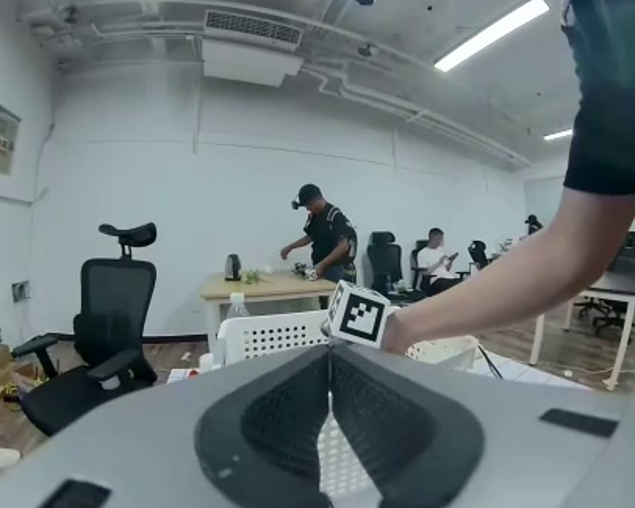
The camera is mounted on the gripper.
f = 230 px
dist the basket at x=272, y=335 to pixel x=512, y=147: 5.86 metres
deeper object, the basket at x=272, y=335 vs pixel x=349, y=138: pixel x=349, y=138
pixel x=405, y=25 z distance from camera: 1.90 metres
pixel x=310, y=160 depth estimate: 2.64 metres
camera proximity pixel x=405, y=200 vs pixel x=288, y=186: pixel x=288, y=186
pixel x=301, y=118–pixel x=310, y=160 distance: 0.55 metres
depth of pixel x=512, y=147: 3.81 metres
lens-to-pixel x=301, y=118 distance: 2.56 metres
